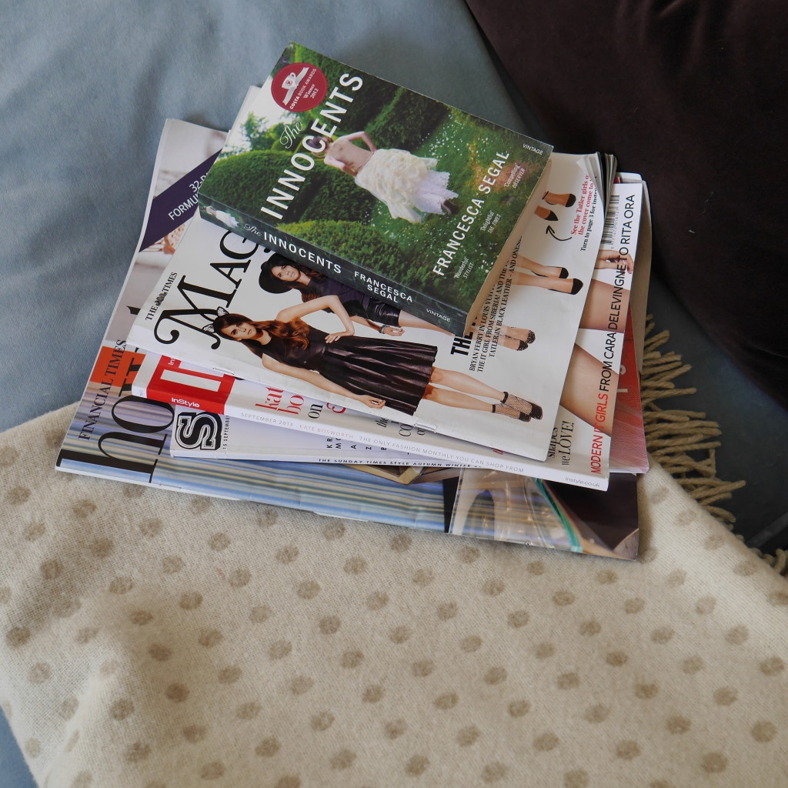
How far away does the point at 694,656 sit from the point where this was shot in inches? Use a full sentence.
The distance from the camera to the point at 694,656 is 24.6 inches.
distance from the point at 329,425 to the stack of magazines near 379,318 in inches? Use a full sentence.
Between the point at 329,425 and the stack of magazines near 379,318, the distance is 3.5 inches.
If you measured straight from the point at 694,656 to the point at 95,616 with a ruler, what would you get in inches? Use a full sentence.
The distance from the point at 694,656 to the point at 95,616 is 15.3 inches.
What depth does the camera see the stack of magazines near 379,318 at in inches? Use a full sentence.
The picture puts the stack of magazines near 379,318 at a depth of 26.4 inches.
